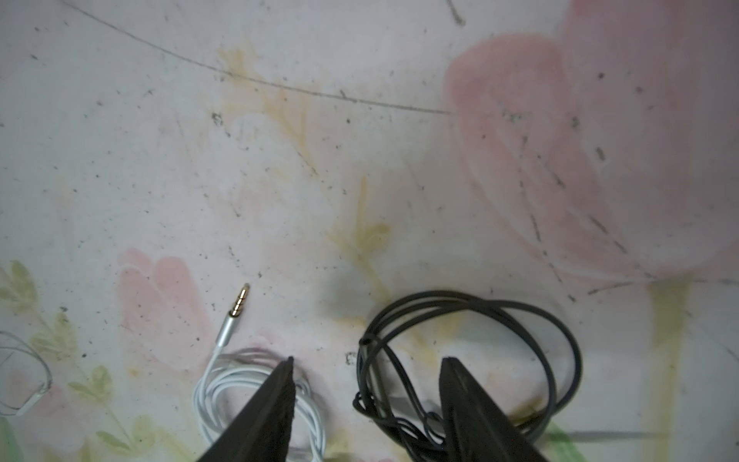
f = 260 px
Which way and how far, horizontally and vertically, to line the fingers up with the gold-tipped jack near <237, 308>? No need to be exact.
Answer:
61 millimetres to the left / 1 millimetre up.
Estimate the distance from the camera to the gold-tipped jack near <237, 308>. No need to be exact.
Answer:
Roughly 121 millimetres.
